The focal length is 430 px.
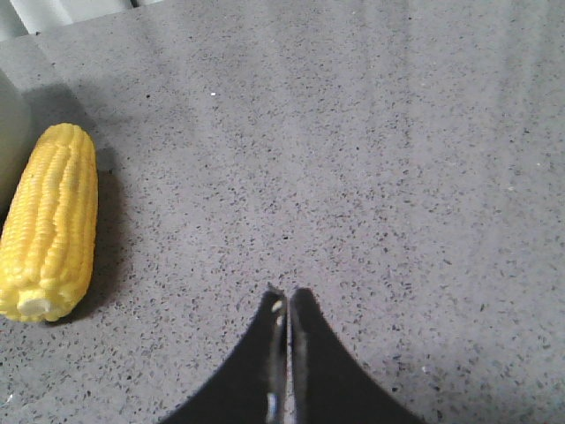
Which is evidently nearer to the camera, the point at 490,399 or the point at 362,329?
the point at 490,399

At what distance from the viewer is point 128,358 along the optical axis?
0.223 meters

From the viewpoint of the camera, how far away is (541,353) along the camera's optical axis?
184 mm

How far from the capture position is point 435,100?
1.022 ft

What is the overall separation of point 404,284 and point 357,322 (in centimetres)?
3.2

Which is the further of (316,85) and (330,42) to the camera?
(330,42)

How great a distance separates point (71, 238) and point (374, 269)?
0.167 meters

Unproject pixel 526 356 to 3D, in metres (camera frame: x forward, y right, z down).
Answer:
(0.184, 0.102, 0.065)

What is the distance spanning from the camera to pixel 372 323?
20.8 cm

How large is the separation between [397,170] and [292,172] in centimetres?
6.9

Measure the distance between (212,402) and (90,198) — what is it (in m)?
0.242

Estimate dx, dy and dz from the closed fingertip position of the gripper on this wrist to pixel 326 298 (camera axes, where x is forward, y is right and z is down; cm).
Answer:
(10.5, 2.0, 1.7)

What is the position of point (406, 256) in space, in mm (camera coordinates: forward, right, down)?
(229, 64, 28)

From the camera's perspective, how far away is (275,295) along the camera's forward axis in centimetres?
11.1

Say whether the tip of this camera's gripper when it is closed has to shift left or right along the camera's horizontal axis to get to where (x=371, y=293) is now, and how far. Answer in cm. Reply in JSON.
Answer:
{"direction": "right", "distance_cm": 4.2}

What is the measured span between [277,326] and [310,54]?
34.2cm

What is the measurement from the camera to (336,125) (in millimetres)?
317

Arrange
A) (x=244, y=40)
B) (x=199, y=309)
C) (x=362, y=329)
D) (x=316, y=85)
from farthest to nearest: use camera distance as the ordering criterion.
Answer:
1. (x=244, y=40)
2. (x=316, y=85)
3. (x=199, y=309)
4. (x=362, y=329)

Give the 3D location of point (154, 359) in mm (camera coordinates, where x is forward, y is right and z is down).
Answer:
(220, -66, 79)

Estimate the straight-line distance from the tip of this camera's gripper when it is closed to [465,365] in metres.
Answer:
0.110

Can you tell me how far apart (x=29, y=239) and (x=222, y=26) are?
12.90 inches

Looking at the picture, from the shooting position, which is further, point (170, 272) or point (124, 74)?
point (124, 74)

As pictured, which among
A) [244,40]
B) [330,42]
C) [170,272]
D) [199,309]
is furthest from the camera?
[244,40]

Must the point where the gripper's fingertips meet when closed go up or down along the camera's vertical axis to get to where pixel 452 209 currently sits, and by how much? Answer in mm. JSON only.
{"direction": "up", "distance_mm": 28}

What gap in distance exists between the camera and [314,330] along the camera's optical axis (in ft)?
0.299

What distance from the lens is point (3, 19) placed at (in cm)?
57.5

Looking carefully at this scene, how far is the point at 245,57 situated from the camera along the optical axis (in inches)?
16.34
